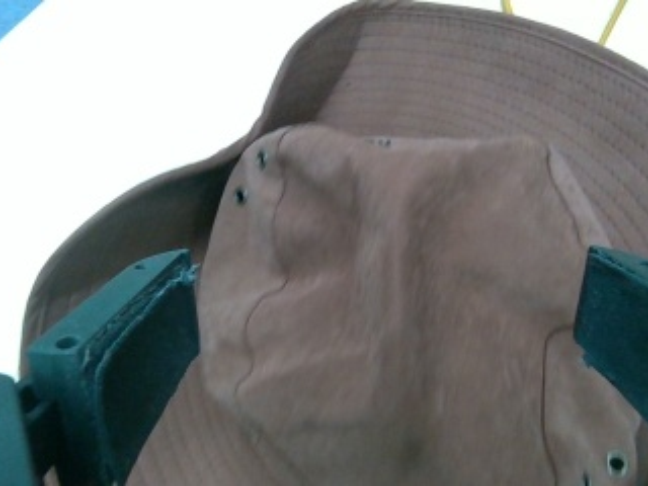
What is the direct line distance between the spot at pixel (61,25) and the spot at pixel (45,195)? (in centimeters) Format: JSON
Answer: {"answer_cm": 14.4}
What's the as-the-crow-flies distance from the spot at pixel (169,41) to the spot at pixel (73,53)? (in centimeters) Format: JSON
Answer: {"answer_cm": 7.4}
Would you say the spot at pixel (61,25) or the spot at pixel (45,195) is farther from the camera? Format: JSON
Answer: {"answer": "spot at pixel (61,25)"}
Give me the depth of the spot at pixel (201,69). (in centimeters) Format: JSON
Answer: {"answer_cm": 30.9}
Estimate how far from the lens the spot at pixel (169,41) is. (in centimeters) Format: JSON
Answer: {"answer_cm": 32.0}
If I'm looking through this camera, how far away is the spot at pixel (138,82)? (in centimeters) Format: JSON
Answer: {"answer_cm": 31.3}
